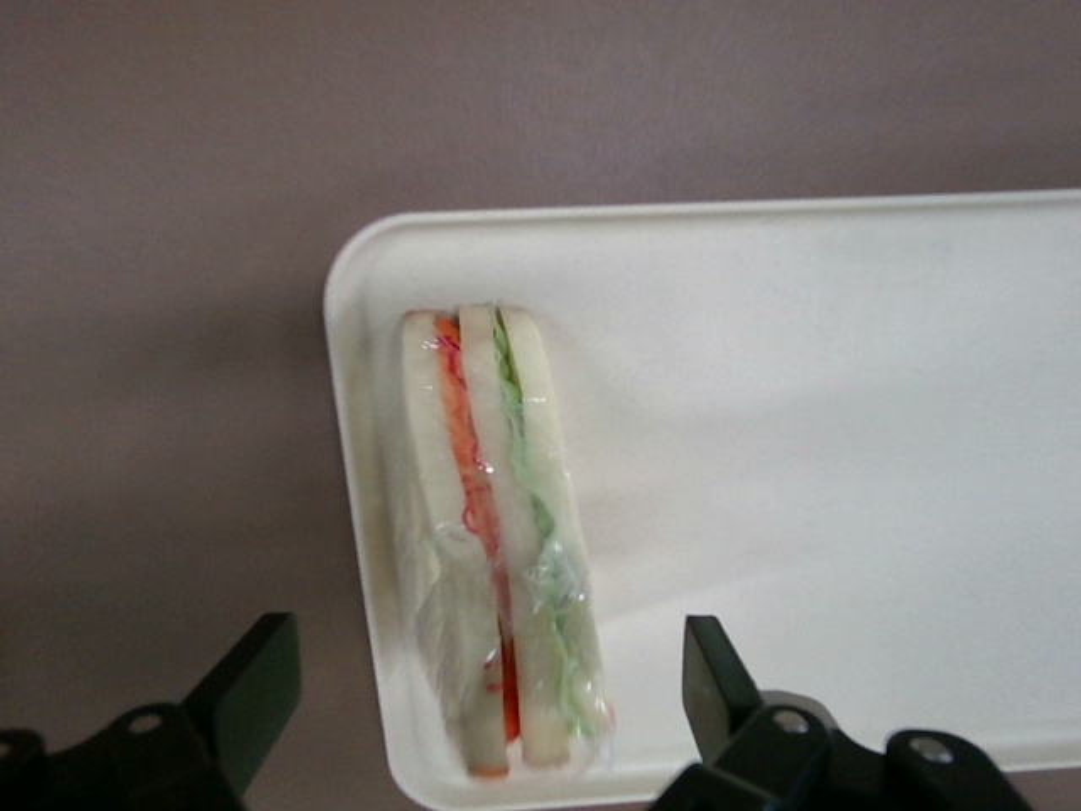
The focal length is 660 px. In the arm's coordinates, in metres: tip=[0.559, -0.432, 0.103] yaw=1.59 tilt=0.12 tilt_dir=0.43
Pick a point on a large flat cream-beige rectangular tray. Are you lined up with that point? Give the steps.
Large flat cream-beige rectangular tray: at (879, 423)
Where the gripper would land: (497, 572)
Gap right in the picture ≈ 0.152 m
Gap up in the picture ≈ 0.018 m
Picture right, in the arm's axes = (cos(yaw), sin(yaw)) = (cos(1.59), sin(1.59)) = (-0.019, 1.000)
Picture up, in the arm's axes = (-sin(yaw), cos(yaw)) = (-1.000, -0.019)
Move = gap right × picture right + gap up × picture up = 0.152 × (-0.019, 1.000) + 0.018 × (-1.000, -0.019) = (-0.021, 0.152) m
Goal = tip + move = (0.559, -0.432) + (-0.021, 0.152) = (0.538, -0.280) m
Length of the move = √((-0.021)² + 0.152²) = 0.153 m
Lined up (within 0.02 m)? 0.153 ≥ 0.02, so no
